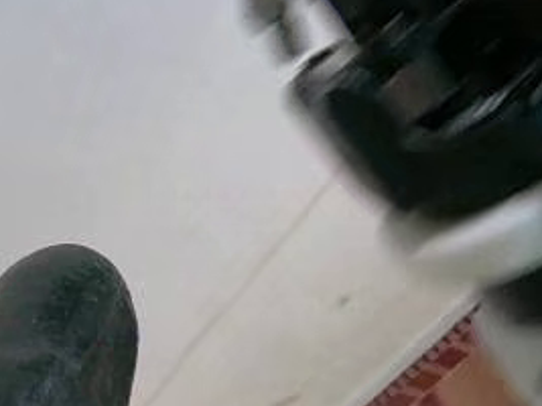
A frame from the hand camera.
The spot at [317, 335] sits 99.2 cm from the camera.
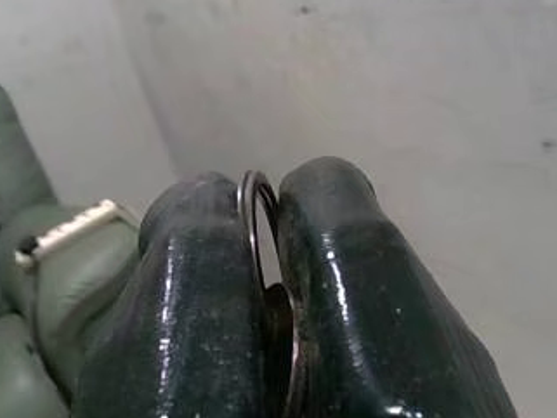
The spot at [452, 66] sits 76.3 cm from the camera.
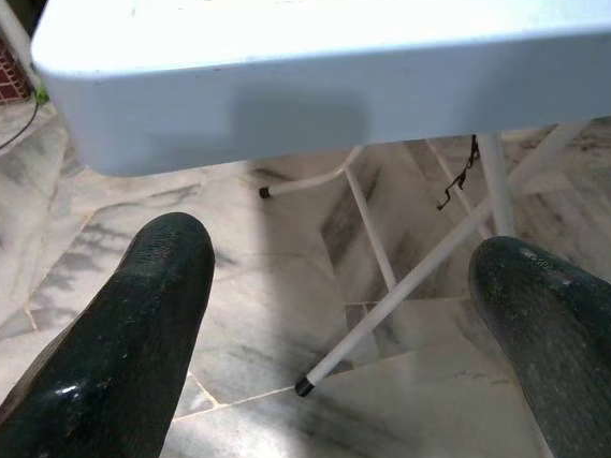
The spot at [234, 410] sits 73.7 cm from the camera.
